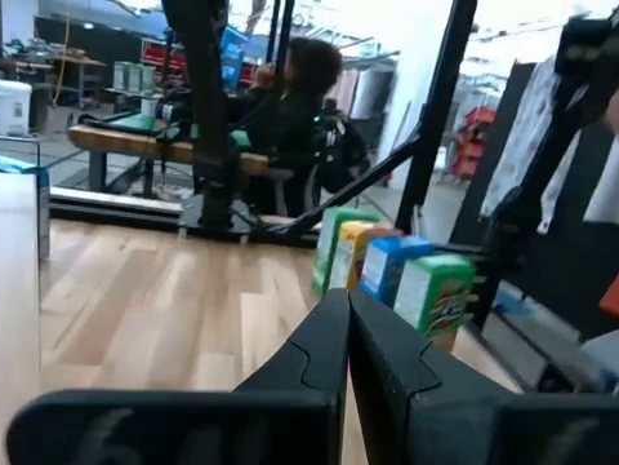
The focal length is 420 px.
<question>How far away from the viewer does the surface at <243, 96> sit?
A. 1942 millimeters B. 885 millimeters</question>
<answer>A</answer>
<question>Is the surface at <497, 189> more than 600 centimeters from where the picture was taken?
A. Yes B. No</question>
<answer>B</answer>
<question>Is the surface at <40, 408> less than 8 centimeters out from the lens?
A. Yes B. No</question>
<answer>A</answer>
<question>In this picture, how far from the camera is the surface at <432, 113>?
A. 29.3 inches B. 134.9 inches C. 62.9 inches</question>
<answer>A</answer>
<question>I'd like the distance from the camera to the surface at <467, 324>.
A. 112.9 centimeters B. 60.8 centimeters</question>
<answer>B</answer>
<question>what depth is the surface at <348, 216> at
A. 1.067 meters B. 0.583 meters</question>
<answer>B</answer>
